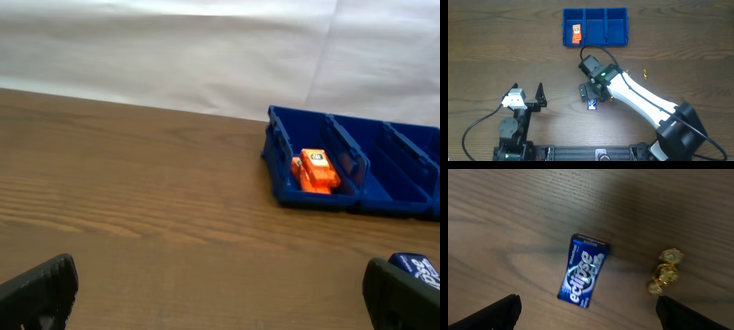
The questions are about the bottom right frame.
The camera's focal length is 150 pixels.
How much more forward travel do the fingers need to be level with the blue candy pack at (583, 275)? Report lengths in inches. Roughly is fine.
2 in
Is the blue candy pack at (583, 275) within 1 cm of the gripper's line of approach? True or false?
false
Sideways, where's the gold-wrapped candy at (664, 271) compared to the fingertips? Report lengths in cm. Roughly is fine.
7 cm right
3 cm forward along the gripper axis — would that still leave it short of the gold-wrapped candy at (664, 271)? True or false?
true
